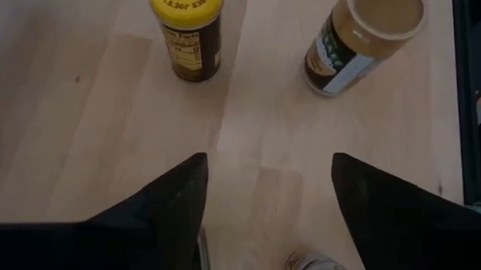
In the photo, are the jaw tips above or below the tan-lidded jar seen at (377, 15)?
In the photo, the jaw tips are below the tan-lidded jar seen at (377, 15).
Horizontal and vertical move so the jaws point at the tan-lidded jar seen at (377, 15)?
7.8 centimeters to the right and 5.8 centimeters up in the gripper's own frame.
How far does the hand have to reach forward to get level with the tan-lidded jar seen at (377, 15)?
10.2 centimeters ahead.
